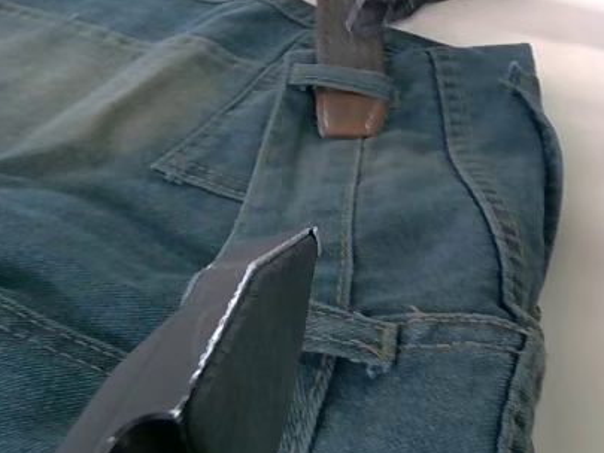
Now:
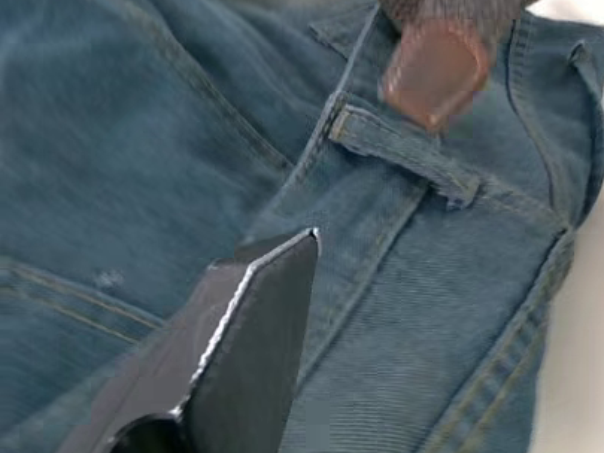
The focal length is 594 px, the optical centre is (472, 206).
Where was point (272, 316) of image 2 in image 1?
on the gripper
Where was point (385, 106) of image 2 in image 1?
hidden
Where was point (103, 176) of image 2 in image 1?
out of view
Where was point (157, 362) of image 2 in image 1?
on the gripper
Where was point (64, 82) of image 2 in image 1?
out of view
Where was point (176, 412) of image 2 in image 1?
on the gripper
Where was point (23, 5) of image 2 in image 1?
out of view
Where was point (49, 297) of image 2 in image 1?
out of view
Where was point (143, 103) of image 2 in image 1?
out of view
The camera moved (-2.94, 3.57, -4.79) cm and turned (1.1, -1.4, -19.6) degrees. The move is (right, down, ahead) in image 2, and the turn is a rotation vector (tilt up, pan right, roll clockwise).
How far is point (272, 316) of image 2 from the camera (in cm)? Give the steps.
Match in image 1: it moves with the camera, so can't triangulate
Depth by eye ≈ 7.8 cm
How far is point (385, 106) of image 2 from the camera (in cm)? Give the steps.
Match in image 1: hidden, so can't triangulate
Depth by eye ≈ 22.0 cm
